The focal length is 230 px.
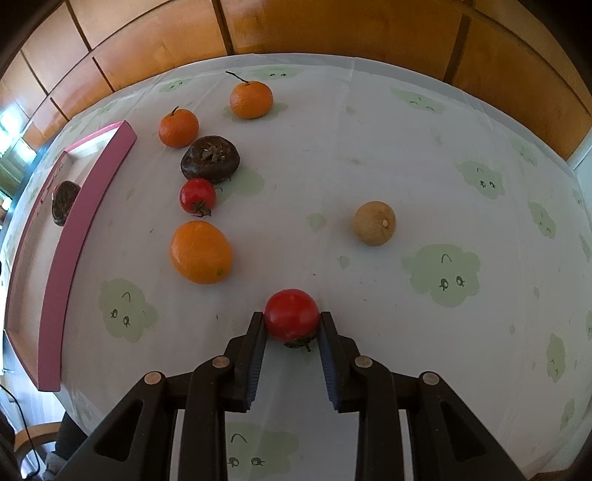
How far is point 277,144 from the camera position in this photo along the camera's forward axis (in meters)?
0.173

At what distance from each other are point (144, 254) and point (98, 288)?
0.060m

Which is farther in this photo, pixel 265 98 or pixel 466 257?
pixel 265 98

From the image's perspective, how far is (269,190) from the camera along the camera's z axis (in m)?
0.156

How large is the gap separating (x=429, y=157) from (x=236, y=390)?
0.214 meters

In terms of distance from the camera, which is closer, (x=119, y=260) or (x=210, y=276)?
(x=210, y=276)

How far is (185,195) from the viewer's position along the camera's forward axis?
0.453ft

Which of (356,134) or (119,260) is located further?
(356,134)

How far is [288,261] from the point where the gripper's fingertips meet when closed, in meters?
0.035

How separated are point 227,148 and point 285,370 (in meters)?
0.154

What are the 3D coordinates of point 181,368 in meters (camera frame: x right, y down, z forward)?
(-0.068, 0.068, 0.117)

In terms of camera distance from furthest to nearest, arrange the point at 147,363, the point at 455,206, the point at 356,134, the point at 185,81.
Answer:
the point at 185,81 → the point at 356,134 → the point at 455,206 → the point at 147,363

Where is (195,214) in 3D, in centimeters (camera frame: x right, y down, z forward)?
(-6.7, -3.0, 14.8)

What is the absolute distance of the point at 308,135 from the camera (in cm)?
17.3

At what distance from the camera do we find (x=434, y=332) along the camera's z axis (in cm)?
11.5

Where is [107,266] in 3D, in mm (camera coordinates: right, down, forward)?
(-155, 7, 145)

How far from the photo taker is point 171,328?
12.7 cm

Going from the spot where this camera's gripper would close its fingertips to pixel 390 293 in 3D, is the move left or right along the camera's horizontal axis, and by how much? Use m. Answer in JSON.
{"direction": "right", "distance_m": 0.058}

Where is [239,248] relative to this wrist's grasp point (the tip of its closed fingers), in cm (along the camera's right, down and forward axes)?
(-3.4, -4.3, 1.4)

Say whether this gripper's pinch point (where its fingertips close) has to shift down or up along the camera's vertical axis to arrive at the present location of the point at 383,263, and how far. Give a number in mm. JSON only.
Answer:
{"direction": "up", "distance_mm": 33}

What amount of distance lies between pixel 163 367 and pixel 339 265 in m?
0.130

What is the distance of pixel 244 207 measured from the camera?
6.04 inches

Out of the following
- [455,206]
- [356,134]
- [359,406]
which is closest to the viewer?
[359,406]

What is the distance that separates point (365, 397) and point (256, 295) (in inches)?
3.42

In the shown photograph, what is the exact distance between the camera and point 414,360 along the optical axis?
11.0 centimetres

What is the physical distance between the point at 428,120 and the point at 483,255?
15.4 cm

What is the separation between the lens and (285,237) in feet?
0.470
